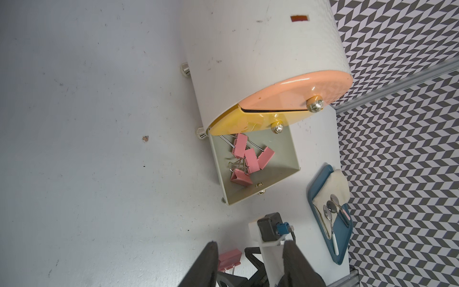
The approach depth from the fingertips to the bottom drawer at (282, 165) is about 0.278 meters.
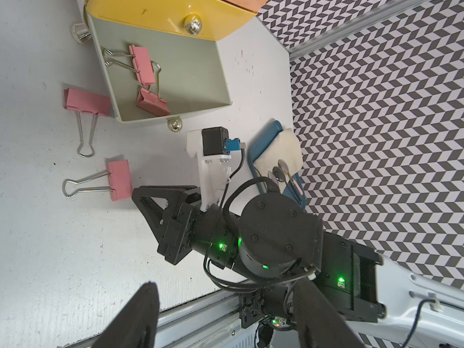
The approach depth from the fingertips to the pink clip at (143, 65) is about 0.321 meters.
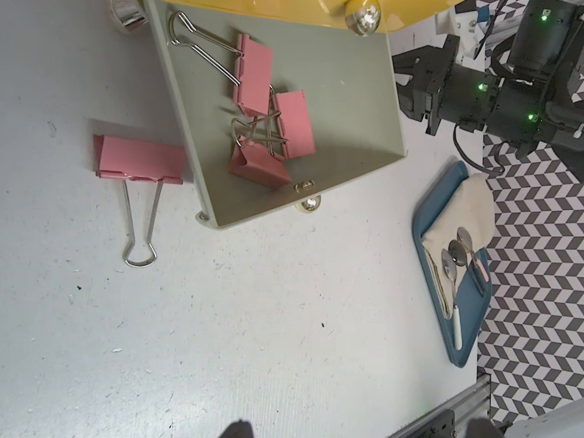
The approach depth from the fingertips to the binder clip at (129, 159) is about 0.169 meters.
